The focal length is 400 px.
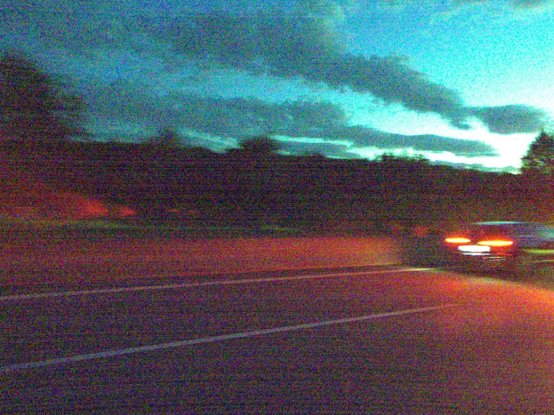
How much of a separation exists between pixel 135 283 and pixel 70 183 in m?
45.6

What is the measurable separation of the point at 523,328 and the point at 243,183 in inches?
1583

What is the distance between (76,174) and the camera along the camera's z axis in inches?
1873

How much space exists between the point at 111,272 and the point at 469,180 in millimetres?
65199

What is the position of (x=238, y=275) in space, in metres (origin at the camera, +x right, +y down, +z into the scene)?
(-0.90, 1.55, 9.51)

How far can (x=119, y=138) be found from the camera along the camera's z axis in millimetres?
53424

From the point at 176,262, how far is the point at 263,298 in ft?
10.5

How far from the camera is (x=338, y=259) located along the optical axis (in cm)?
1176

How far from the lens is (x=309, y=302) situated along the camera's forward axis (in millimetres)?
6964

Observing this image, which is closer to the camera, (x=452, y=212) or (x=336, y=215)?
(x=336, y=215)

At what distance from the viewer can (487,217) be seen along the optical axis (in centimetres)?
5452

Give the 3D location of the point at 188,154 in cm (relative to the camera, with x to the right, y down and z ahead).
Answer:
(-979, -567, 4561)

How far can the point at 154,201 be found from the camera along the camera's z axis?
144 ft

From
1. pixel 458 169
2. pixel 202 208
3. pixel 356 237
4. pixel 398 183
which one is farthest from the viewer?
pixel 458 169

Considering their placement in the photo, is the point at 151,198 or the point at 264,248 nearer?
the point at 264,248

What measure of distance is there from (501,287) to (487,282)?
0.69m

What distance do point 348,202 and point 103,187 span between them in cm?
2807

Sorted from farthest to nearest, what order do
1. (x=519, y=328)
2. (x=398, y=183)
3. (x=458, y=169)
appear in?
1. (x=458, y=169)
2. (x=398, y=183)
3. (x=519, y=328)

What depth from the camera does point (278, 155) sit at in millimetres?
44776

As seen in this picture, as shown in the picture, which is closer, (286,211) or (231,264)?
(231,264)

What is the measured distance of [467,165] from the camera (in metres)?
64.8

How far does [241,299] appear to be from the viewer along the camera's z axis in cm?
704

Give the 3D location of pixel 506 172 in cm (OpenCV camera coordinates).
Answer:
(4277, -622, 7484)
